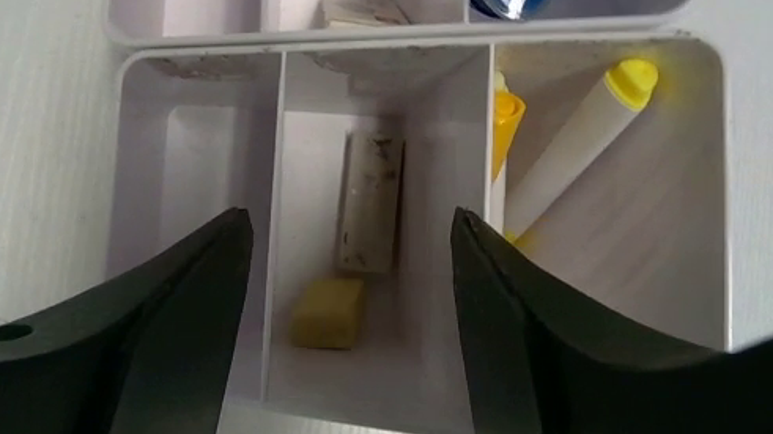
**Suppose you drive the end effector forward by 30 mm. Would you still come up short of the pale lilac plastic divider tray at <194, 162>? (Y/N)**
Y

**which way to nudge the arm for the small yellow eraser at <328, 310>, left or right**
left

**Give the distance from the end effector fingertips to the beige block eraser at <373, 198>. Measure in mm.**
99 mm

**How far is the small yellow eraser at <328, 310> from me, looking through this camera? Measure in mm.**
211 mm

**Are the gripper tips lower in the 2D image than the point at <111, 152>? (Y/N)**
Y

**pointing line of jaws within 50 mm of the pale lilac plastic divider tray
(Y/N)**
N

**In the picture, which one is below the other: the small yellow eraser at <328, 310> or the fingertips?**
the small yellow eraser at <328, 310>

